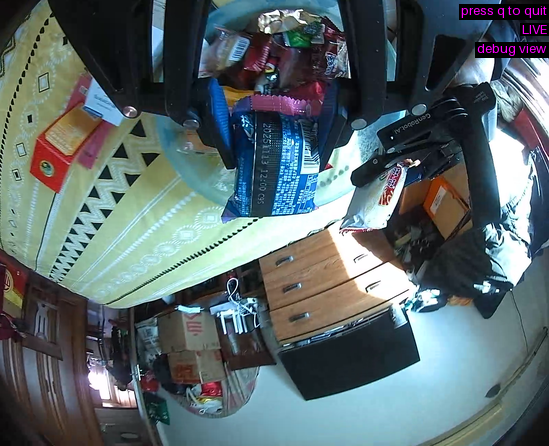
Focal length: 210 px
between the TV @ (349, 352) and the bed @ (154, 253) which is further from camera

TV

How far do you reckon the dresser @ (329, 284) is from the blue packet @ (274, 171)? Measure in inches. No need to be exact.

41

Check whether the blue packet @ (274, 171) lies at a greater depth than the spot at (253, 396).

No

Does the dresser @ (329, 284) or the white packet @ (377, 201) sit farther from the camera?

dresser

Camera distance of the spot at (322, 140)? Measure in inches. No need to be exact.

4

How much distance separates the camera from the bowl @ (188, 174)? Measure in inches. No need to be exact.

11

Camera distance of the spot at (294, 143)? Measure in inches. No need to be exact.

4

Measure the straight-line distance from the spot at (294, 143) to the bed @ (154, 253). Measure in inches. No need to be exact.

24

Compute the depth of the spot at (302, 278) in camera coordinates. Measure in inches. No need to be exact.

44

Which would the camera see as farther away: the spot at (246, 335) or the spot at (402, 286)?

spot at (246, 335)

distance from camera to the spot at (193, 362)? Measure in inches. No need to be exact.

45

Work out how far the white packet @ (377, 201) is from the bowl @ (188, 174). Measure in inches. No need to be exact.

9

